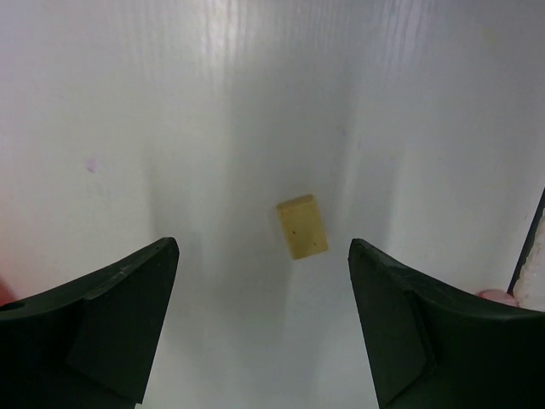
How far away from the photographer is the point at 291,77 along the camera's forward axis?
169 millimetres

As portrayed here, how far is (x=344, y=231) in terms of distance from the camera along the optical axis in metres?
0.201

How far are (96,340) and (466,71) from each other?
200mm

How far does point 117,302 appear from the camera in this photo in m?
0.094

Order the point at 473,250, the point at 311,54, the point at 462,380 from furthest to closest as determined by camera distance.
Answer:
the point at 473,250 → the point at 311,54 → the point at 462,380

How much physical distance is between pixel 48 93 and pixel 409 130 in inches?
7.48

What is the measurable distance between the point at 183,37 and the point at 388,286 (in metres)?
0.146

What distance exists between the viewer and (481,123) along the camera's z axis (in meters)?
0.182

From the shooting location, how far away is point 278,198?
0.628 feet

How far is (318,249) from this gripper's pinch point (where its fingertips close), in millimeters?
55

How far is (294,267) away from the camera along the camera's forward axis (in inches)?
8.17

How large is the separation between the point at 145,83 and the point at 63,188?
0.250ft

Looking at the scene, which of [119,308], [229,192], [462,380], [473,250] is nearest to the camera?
[462,380]

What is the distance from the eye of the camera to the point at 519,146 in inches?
7.36

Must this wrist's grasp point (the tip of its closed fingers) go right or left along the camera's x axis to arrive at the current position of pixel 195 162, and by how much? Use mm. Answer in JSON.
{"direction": "left", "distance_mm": 38}

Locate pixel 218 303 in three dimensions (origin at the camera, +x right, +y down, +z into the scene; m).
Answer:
(-0.036, 0.061, 0.214)

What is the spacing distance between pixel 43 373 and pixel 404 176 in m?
0.181

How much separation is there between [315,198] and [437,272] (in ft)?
0.317

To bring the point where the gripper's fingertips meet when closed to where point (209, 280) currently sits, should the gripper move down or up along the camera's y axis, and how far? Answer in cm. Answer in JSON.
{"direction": "down", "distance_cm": 2.8}

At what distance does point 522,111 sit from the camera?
18.0 centimetres

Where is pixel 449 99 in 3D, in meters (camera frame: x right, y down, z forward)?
(0.093, -0.059, 0.176)

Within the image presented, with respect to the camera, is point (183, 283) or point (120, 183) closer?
point (120, 183)

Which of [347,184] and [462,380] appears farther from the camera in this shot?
[347,184]

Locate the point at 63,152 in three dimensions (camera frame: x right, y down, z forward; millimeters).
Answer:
(-114, -31, 178)

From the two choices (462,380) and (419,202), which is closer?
(462,380)

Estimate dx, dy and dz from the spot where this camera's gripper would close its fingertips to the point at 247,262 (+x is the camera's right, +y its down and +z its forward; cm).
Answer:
(-1.1, 1.6, 5.5)

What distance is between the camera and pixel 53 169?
0.592 feet
